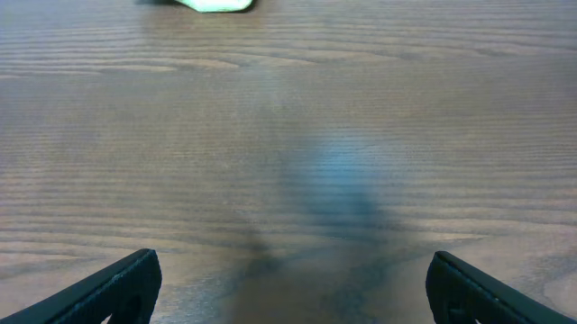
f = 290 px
the surface at x=85, y=65 minus the surface at x=32, y=260 depth: 103 millimeters
lens-to-surface at x=302, y=119 distance: 253 millimeters
dist the surface at x=85, y=65 to the surface at x=425, y=119: 335 millimeters
the surface at x=425, y=119 depth value: 250 millimeters
the surface at x=187, y=223 distance from lens: 205 millimeters
the surface at x=315, y=287 distance from lens: 181 millimeters
